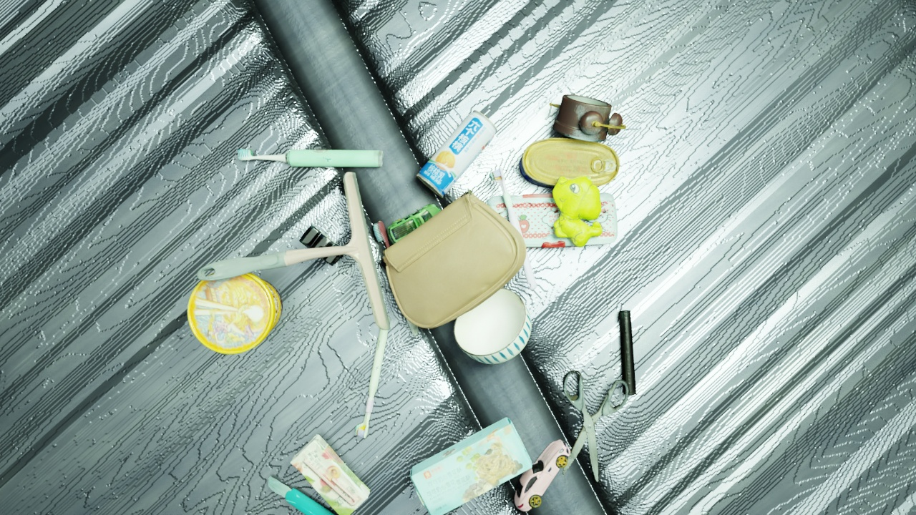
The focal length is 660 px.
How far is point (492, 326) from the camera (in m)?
0.952
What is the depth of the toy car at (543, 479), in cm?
100.0
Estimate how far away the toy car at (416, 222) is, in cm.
101.1
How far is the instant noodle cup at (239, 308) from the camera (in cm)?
96.3
